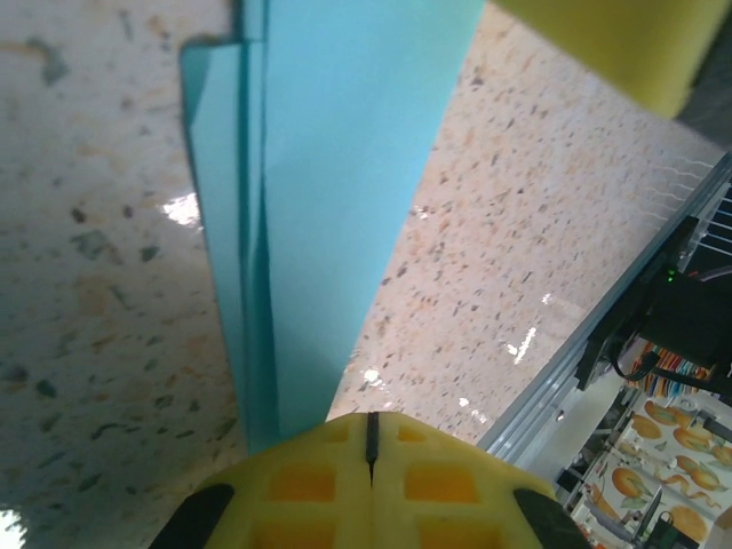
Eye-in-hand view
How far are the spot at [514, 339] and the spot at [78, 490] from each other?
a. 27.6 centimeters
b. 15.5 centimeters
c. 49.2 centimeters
b
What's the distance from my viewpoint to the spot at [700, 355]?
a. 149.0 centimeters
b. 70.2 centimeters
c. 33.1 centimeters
c
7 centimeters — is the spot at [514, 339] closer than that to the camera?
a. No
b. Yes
a
